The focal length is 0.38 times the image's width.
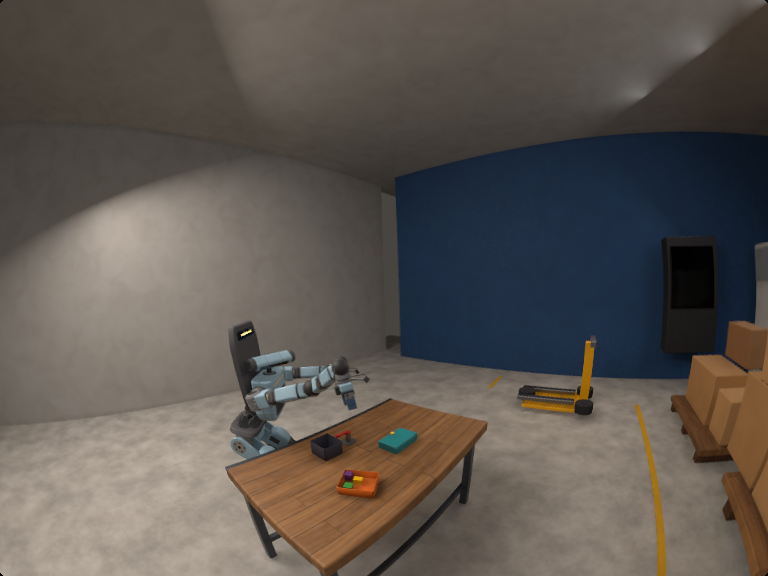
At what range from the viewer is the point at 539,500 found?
1658 millimetres

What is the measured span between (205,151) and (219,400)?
13.670 feet

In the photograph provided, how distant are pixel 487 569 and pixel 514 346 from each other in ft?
14.626

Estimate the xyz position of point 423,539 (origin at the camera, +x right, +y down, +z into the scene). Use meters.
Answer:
(0.278, 1.771, 1.470)

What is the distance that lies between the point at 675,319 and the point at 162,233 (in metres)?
7.972

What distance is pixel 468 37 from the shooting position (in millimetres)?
2151

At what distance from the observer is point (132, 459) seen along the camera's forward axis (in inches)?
73.26

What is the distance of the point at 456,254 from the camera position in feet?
19.196

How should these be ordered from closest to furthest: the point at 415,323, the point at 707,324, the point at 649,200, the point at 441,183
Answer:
the point at 707,324
the point at 649,200
the point at 441,183
the point at 415,323

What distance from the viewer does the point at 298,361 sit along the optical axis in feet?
17.834

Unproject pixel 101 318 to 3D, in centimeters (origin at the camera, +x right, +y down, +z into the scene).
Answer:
(-401.2, 43.3, 266.9)

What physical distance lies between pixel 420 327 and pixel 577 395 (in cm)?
379.1

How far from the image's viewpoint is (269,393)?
151.5 centimetres

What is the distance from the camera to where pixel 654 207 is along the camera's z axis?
3.238 metres

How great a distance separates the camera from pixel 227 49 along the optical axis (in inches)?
79.69

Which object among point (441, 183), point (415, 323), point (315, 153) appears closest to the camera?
point (315, 153)

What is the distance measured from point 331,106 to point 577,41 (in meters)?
3.383

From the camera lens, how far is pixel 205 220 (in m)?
4.008

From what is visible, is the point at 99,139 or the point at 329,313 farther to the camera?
the point at 329,313

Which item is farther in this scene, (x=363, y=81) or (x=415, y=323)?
(x=415, y=323)

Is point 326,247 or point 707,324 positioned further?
point 326,247

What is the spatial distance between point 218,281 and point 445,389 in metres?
4.174

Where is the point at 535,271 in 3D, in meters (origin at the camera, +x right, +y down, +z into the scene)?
(2.794, -0.304, 4.806)
